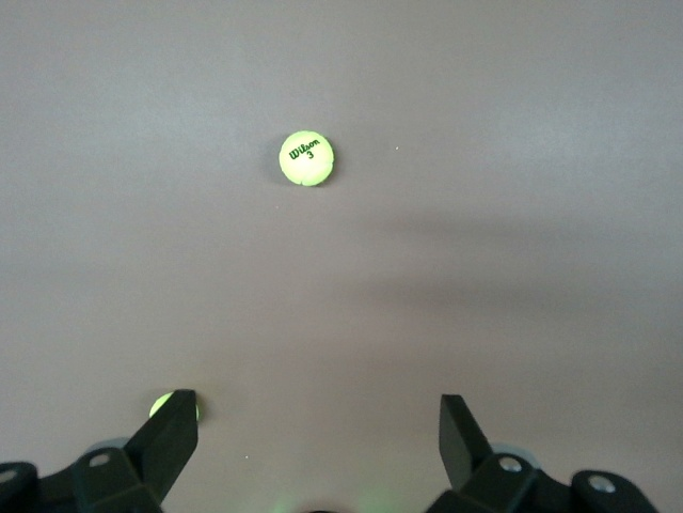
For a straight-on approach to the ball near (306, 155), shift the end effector four centimetres left and sixteen centimetres up.
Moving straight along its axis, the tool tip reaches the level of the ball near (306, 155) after thirty-five centimetres.
